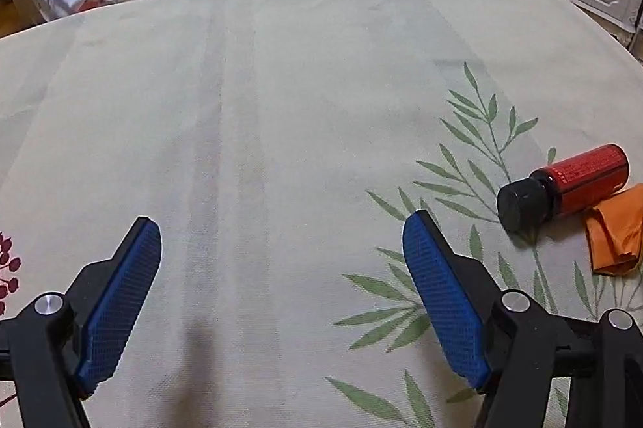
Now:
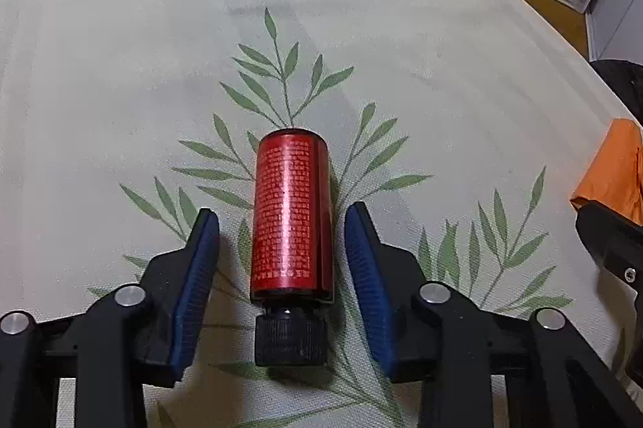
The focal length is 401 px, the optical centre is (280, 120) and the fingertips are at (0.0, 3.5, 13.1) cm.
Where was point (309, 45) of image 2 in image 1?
[503, 97]
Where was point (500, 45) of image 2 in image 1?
[635, 111]
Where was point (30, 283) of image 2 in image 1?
[276, 269]
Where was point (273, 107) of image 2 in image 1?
[484, 142]
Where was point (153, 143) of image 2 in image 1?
[391, 160]
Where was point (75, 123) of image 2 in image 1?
[313, 136]
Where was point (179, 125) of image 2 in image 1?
[412, 148]
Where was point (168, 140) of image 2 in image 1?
[404, 160]
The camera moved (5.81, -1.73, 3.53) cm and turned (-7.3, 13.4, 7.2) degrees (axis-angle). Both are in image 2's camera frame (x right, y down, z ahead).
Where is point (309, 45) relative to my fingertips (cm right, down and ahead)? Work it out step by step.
Same point in image 1: (503, 97)
Lens distortion: too large to triangulate
Estimated depth ≈ 18.3 cm
Right of the camera = (x - centre x) * depth / focal length = (309 - 280) * 18.3 / 401 = 1.3 cm
Down from the camera = (y - centre y) * depth / focal length = (45 - 120) * 18.3 / 401 = -3.4 cm
Offset = (right, down, depth) - fingertips = (1.3, -3.4, 18.3) - (0.0, 3.5, 13.1) = (1.3, -6.9, 5.2) cm
Between the fingers? no
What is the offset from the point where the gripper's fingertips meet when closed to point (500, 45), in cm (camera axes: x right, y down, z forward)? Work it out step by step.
Same point in image 1: (635, 111)
Lens distortion: too large to triangulate
Estimated depth ≈ 18.6 cm
Right of the camera ≈ 11.6 cm
Down from the camera ≈ -4.0 cm
Offset = (right, down, depth) - fingertips = (11.6, -4.0, 18.6) - (0.0, 3.5, 13.1) = (11.6, -7.5, 5.5) cm
Between the fingers? no
